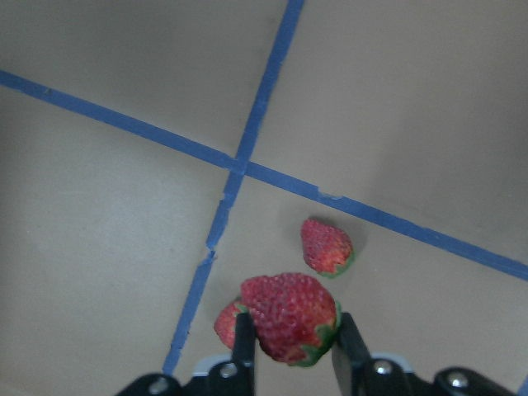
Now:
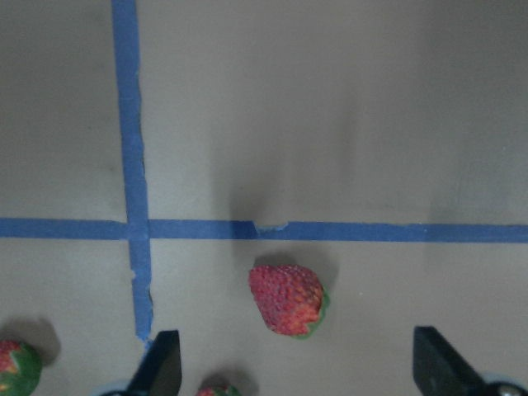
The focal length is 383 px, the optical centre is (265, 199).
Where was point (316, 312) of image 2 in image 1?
[344, 259]
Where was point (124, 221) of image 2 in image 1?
[233, 156]
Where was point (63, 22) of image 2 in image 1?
[251, 18]
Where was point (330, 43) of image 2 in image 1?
[412, 84]
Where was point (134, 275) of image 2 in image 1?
[223, 198]
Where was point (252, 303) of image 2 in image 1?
[295, 248]
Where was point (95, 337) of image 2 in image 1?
[176, 234]
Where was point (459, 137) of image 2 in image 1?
[481, 176]
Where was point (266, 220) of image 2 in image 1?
[327, 189]
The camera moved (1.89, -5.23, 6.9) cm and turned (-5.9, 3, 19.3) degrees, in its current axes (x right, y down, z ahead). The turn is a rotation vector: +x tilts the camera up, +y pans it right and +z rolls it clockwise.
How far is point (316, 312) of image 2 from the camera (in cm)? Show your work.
In image 1: (344, 259)
Lens distortion: small
Without the rotation = (344, 259) rotated by (5.9, -3, -19.3) degrees = (332, 194)
Shift in y = 194 - 312 = -118 px
Pixels from centre = 194 - 199 = -5 px
Depth = (focal length * move down - pixels from centre * move ahead) / shift = (383 * (-5.23) - (-5) * 6.9) / (-118) = (-2003.09 - (-34.5)) / (-118) = -1968.59 / (-118) = 16.7 cm
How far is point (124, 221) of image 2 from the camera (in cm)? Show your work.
In image 1: (233, 156)
Lens distortion: small
Without the rotation = (233, 156) rotated by (5.9, -3, -19.3) degrees = (193, 133)
Shift in y = 133 - 221 = -88 px
Pixels from centre = 133 - 199 = -66 px
Depth = (focal length * move down - pixels from centre * move ahead) / shift = (383 * (-5.23) - (-66) * 6.9) / (-88) = (-2003.09 - (-455.4)) / (-88) = -1547.69 / (-88) = 17.6 cm
